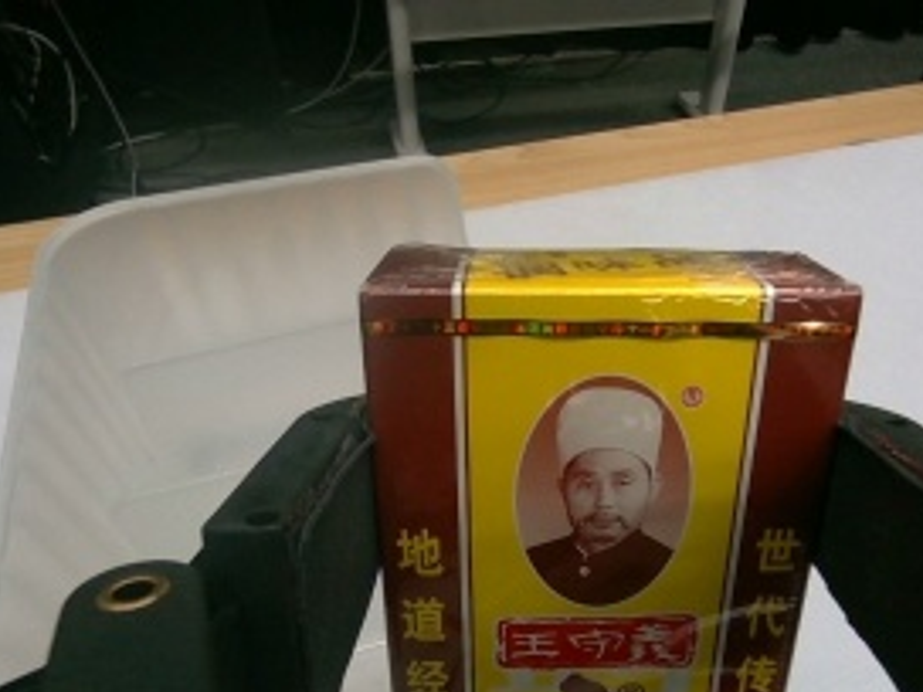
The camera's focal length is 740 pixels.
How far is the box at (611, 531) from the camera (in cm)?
9.1
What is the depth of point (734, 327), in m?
0.08
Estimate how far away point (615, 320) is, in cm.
8.1
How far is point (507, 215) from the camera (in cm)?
37.9
